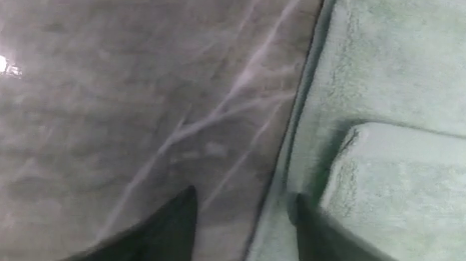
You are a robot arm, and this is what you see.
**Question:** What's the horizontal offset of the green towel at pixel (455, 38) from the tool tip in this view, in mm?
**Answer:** 86 mm right

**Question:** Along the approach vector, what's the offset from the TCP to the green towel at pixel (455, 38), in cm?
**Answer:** 6.0 cm

